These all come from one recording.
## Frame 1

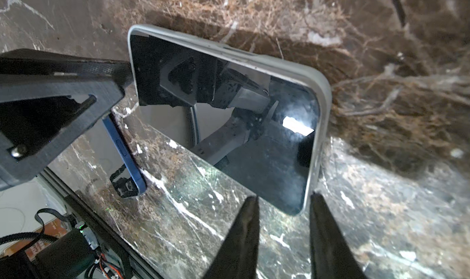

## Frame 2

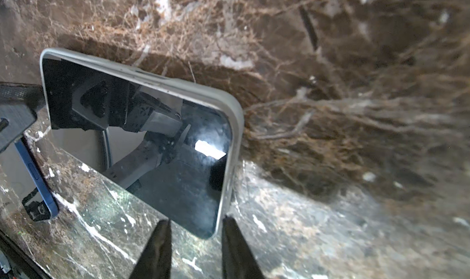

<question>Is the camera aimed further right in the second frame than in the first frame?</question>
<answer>Yes</answer>
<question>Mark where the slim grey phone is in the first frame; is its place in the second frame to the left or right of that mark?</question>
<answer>Left</answer>
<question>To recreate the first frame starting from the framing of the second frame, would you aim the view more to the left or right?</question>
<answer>Left</answer>
